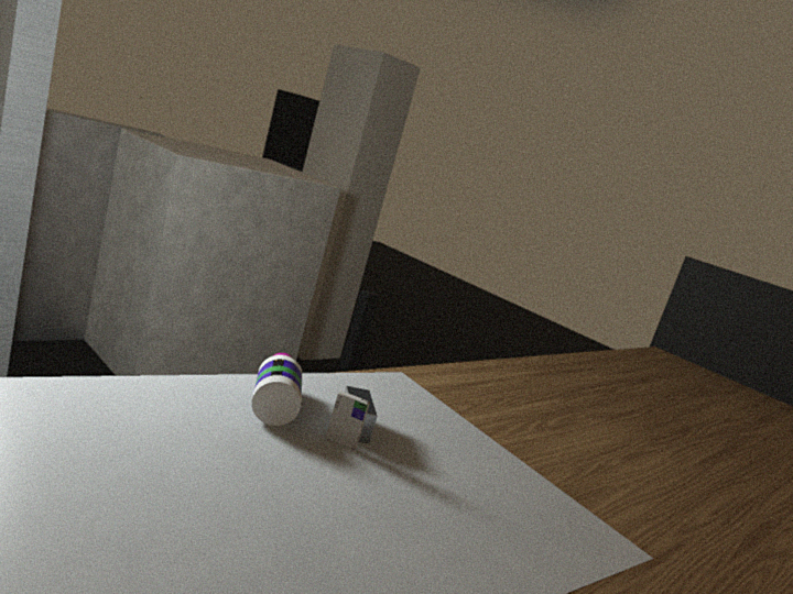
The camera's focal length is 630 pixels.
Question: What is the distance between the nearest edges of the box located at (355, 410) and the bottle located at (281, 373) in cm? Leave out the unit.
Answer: 3.2

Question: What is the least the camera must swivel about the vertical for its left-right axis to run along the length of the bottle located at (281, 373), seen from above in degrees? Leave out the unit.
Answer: 83

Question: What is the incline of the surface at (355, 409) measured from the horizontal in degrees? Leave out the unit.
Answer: 90

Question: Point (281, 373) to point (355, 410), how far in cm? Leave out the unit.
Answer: 8.5

